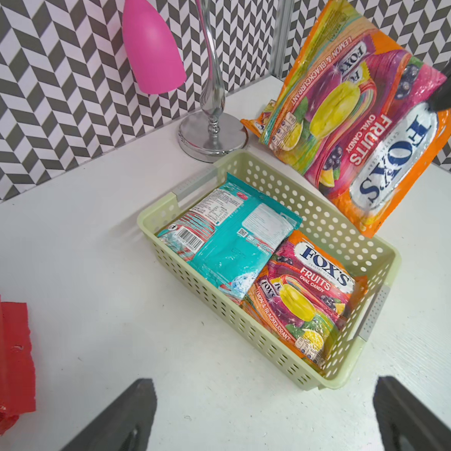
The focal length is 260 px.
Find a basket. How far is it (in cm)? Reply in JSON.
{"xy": [367, 257], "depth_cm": 38.6}
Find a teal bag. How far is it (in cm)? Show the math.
Pixel: (227, 236)
Edge pixels: (197, 203), (268, 260)
Size in pixels = sqrt((268 - 197)^2 + (260 - 203)^2) = 91 px
Actual size ≈ 12.6 cm
Depth = focal length * actual size / size in pixels = 260 * 12.6 / 91 = 36.0 cm
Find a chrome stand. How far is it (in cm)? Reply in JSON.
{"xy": [211, 134], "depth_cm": 55.5}
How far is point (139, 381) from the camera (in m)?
0.089
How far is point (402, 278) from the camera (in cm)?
42.6
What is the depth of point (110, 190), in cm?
46.0
